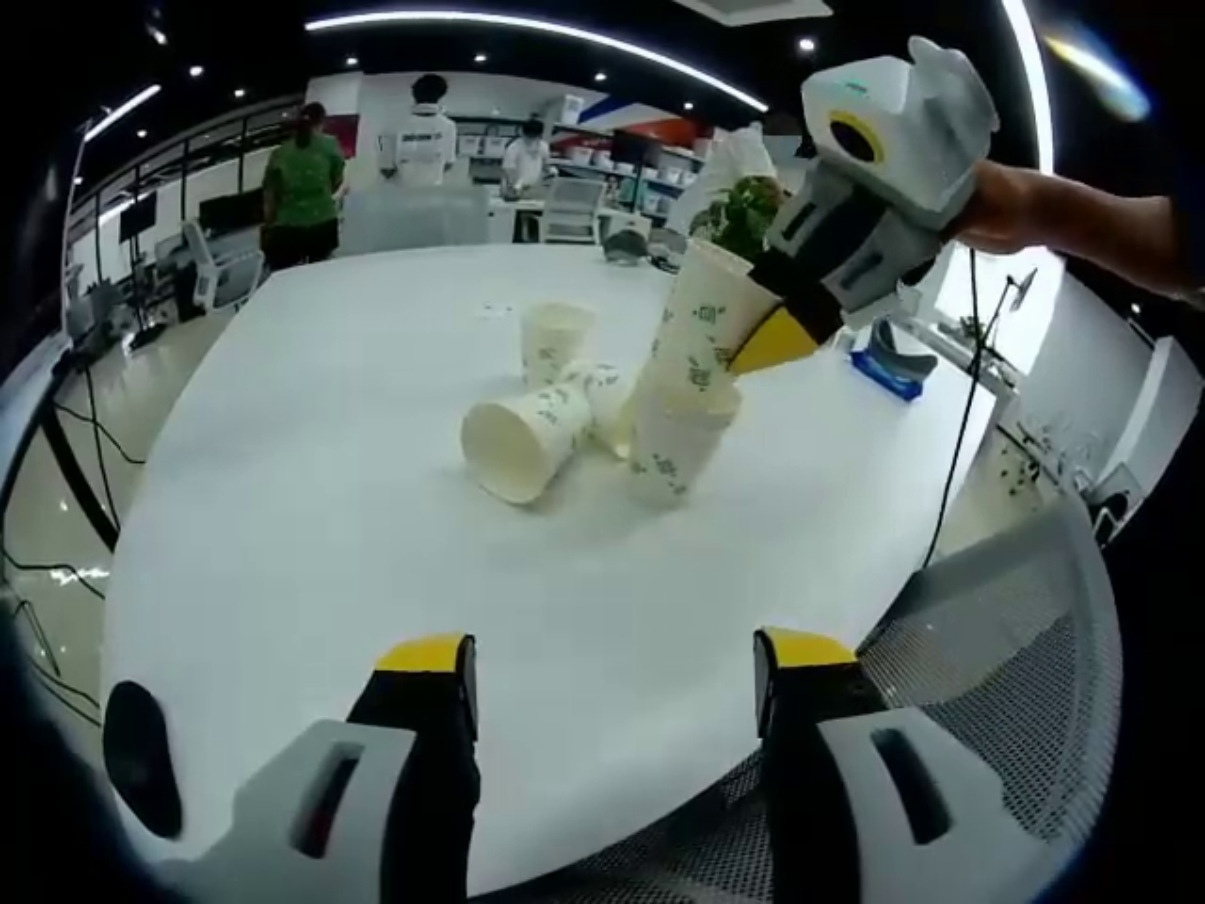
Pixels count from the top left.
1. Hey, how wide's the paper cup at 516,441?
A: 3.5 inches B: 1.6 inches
A: 3.5 inches
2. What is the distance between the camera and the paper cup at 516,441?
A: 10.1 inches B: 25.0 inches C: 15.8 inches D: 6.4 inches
A: 10.1 inches
